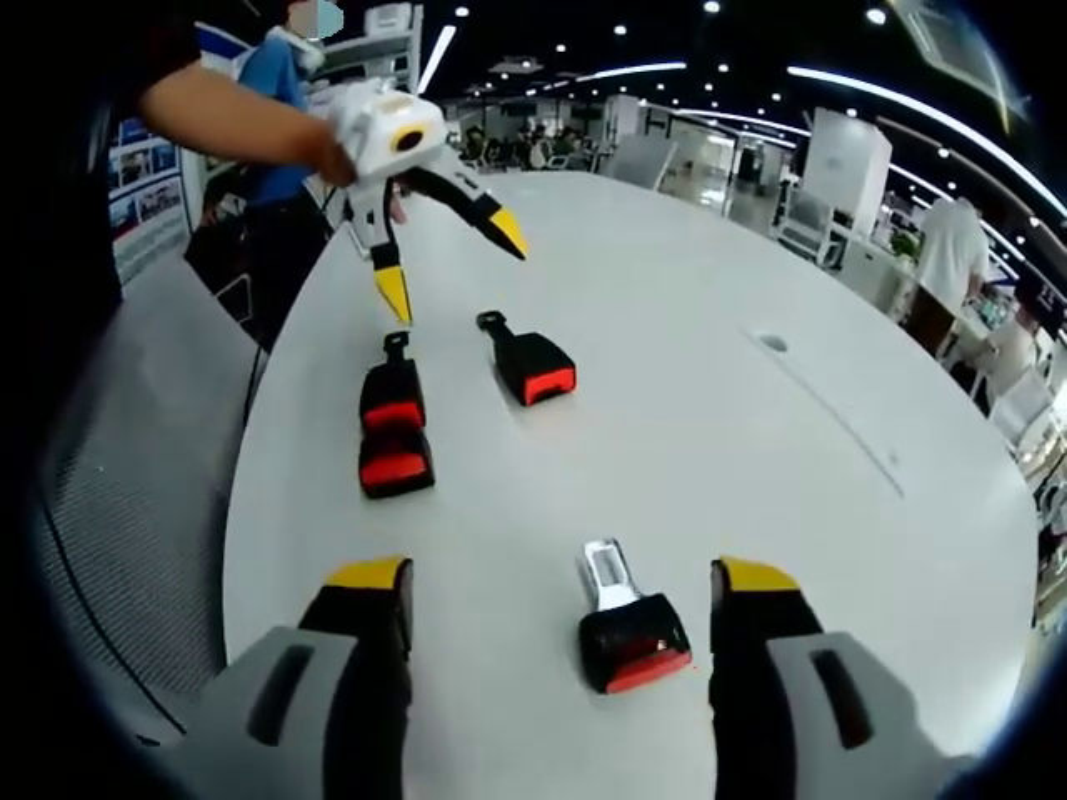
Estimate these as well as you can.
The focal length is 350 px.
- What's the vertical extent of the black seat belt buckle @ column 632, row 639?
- The black seat belt buckle @ column 632, row 639 stands 2.8 centimeters high.
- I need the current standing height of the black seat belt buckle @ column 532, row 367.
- The black seat belt buckle @ column 532, row 367 stands 3.1 centimeters high.
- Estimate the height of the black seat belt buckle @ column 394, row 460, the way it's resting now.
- As it sits, the black seat belt buckle @ column 394, row 460 is 3.0 centimeters tall.
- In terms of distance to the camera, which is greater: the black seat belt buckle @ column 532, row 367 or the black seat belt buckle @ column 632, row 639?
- Of the pair the black seat belt buckle @ column 532, row 367 and the black seat belt buckle @ column 632, row 639, the one farther out is the black seat belt buckle @ column 532, row 367.
